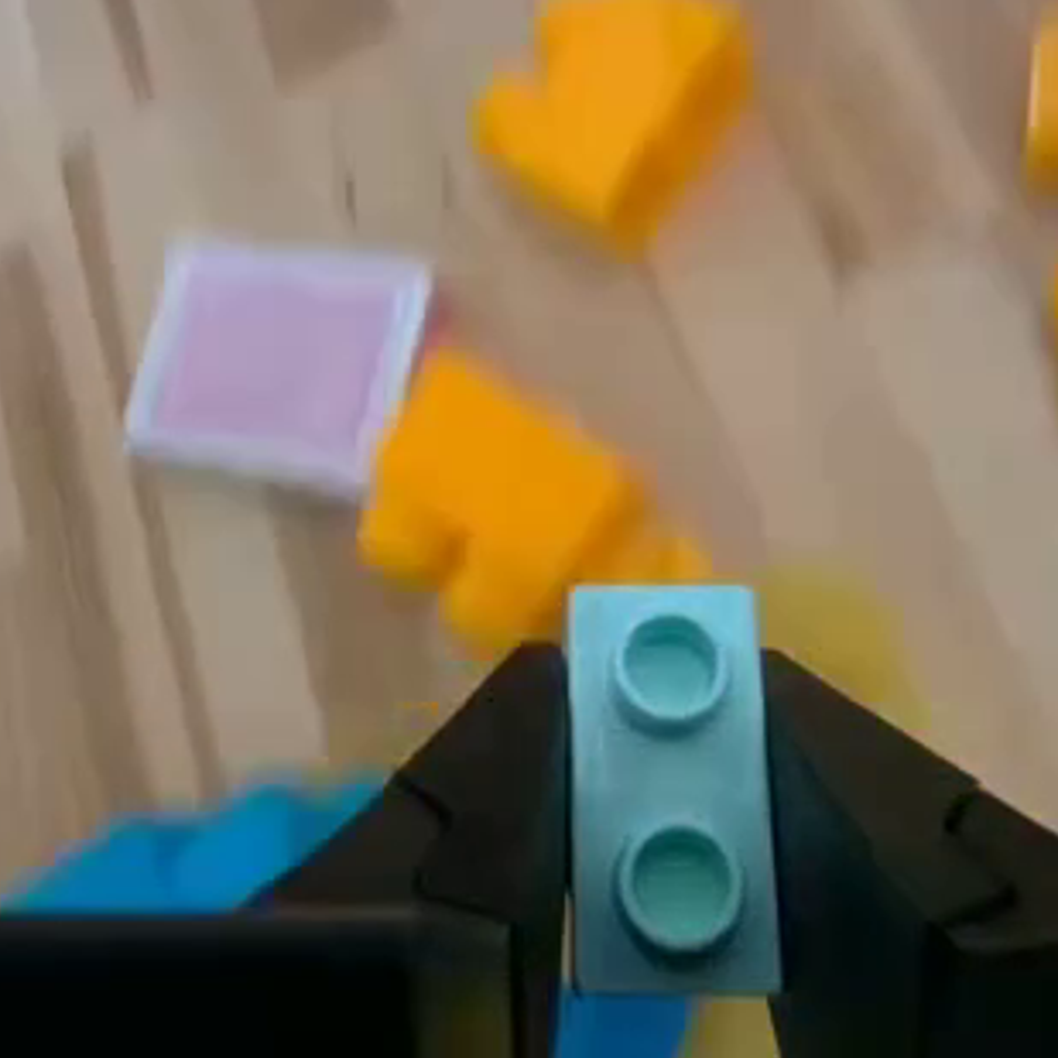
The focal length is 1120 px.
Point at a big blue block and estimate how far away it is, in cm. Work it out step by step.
Location: (672, 850)
Edge pixels: (667, 588), (677, 992)
Size in pixels = √((677 - 667)² + (992 - 588)²) = 404 px
Physical size ≈ 3.2 cm
Depth = focal length · physical size / size in pixels = 1120 · 3.2 / 404 = 8.9 cm
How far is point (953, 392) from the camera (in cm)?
27.9
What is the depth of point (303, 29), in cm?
37.1
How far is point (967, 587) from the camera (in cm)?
26.8
